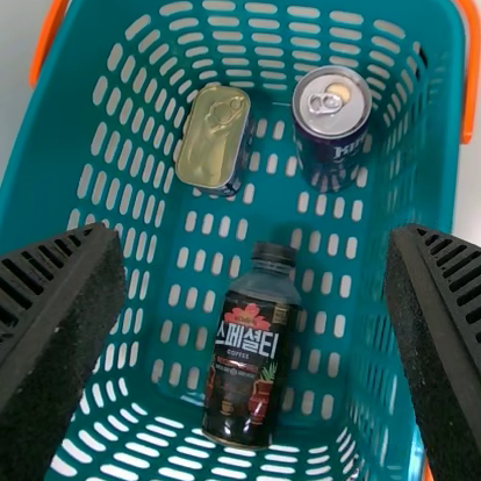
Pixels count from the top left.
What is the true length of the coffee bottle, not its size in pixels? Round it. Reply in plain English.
My estimate is 16 cm.
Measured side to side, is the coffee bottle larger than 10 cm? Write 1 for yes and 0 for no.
0
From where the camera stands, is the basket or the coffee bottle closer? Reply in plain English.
The basket sits closer.
